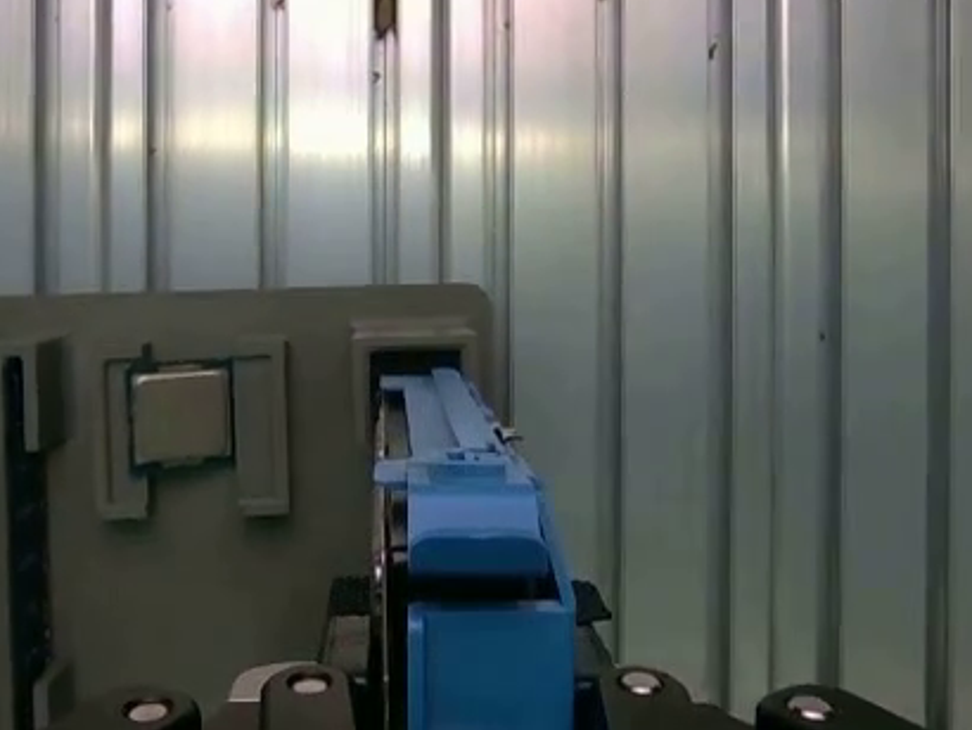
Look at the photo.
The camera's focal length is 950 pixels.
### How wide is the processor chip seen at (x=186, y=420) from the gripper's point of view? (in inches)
Around 1.3in.

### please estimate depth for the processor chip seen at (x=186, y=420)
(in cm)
Around 31.6cm.

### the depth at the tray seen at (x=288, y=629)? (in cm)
Around 32.5cm.

